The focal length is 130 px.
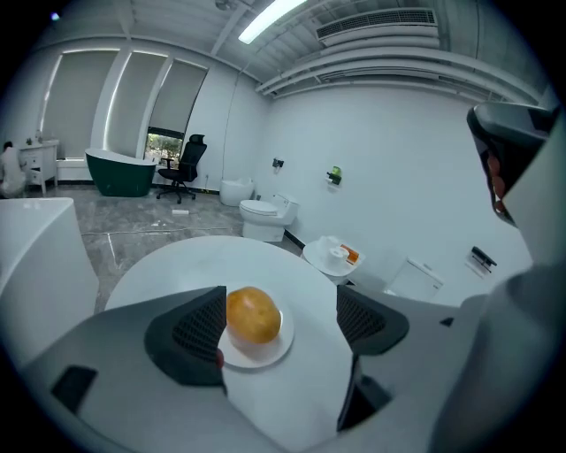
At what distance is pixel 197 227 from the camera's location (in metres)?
1.421

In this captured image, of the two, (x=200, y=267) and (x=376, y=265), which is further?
(x=376, y=265)

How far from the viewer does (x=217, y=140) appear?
7.295 feet

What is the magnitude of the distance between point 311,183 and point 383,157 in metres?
0.928

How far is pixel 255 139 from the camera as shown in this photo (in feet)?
8.701

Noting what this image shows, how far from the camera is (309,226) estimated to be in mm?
1781

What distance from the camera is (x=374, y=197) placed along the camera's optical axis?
122.3 cm

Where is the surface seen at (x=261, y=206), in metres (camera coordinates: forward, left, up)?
(1.581, 0.274, 0.209)

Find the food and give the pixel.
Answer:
(255,314)

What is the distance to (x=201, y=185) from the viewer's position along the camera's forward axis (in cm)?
242.3

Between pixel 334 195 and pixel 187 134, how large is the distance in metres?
2.701

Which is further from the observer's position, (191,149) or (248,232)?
(191,149)

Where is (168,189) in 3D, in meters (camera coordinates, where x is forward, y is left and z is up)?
(1.902, 2.053, 0.607)

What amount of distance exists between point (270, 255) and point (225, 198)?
2241 millimetres

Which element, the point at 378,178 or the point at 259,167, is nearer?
the point at 378,178

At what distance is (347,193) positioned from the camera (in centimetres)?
142.7

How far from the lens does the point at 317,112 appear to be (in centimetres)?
167.0

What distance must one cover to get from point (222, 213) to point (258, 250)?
1865mm
